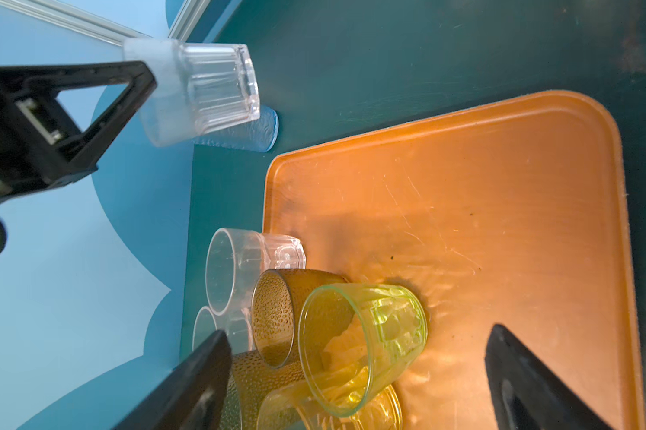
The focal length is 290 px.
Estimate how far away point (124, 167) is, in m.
0.662
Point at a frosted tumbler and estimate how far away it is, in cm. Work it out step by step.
Pixel: (206, 95)
Endpoints: (155, 90), (251, 64)
Size in the image = √((251 − 155)² + (90 − 64)²) = 99 px
True size ≈ 8.2 cm
Distance = focal length × true size ÷ size in the image = 290 × 8.2 ÷ 99 = 24.0 cm
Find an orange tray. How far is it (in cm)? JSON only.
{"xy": [471, 206], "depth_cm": 21.7}
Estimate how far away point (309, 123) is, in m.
0.386
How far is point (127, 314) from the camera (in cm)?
63.0
